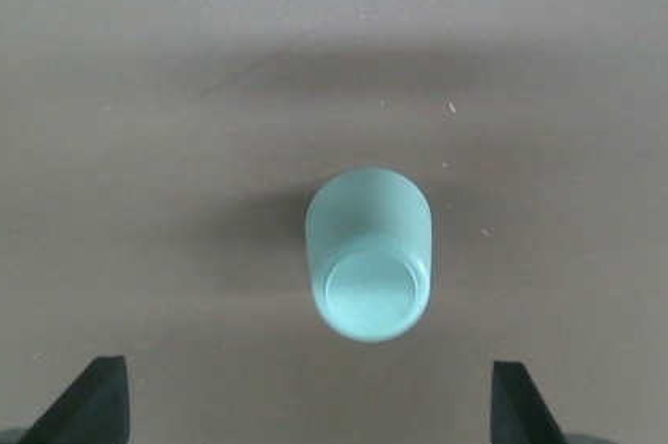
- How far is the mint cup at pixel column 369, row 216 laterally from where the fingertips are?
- Right 1.9 cm
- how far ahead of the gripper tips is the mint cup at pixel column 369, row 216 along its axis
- 15.0 cm
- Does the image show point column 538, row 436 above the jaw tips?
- No
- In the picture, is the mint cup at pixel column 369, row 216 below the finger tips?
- No
